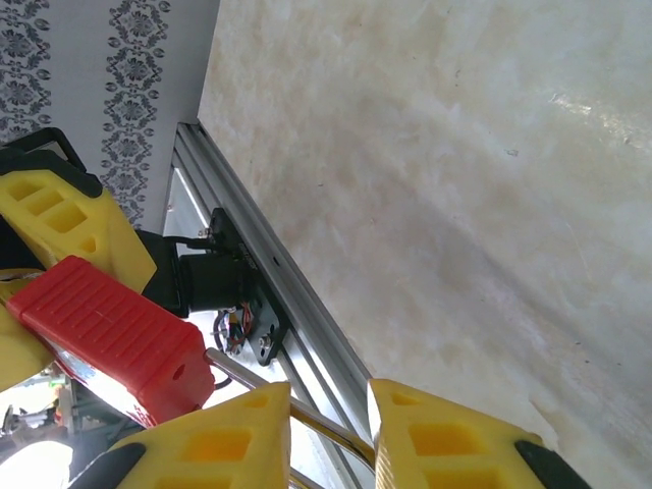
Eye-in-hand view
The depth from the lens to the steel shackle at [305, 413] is 9.0cm.
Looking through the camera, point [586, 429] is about 17.4cm away.
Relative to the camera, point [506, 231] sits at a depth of 20.0cm.
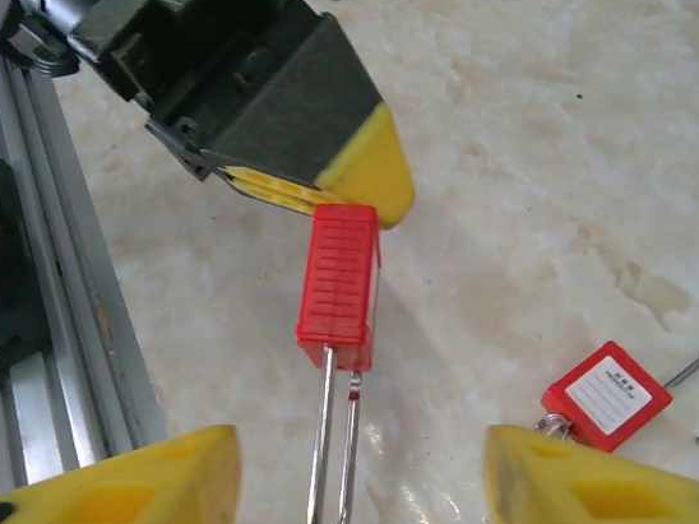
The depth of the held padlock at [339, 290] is 14.4cm.
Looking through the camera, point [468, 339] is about 28.4cm away.
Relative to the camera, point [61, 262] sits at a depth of 37.0cm.
